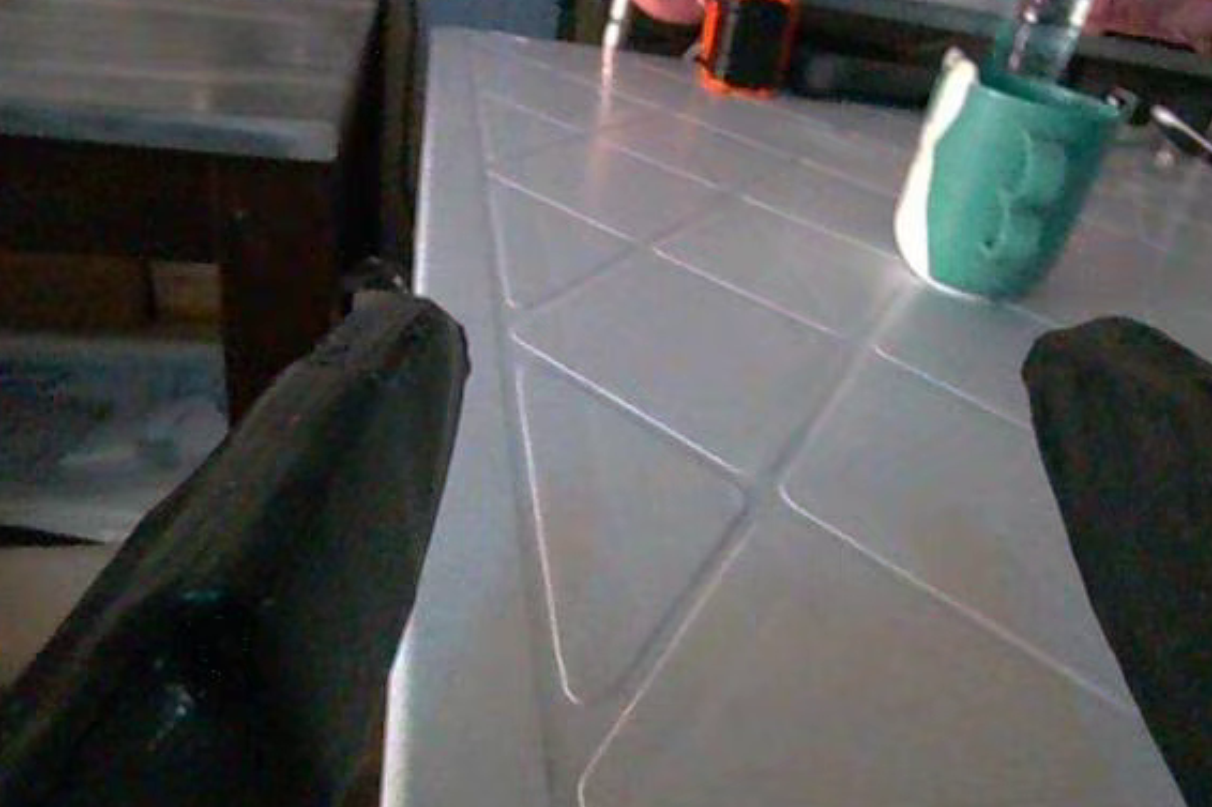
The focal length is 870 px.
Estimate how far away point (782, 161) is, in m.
0.560
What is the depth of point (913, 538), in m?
0.240
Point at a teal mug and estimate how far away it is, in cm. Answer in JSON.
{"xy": [1011, 148], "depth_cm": 36.2}
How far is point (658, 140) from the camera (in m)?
0.551
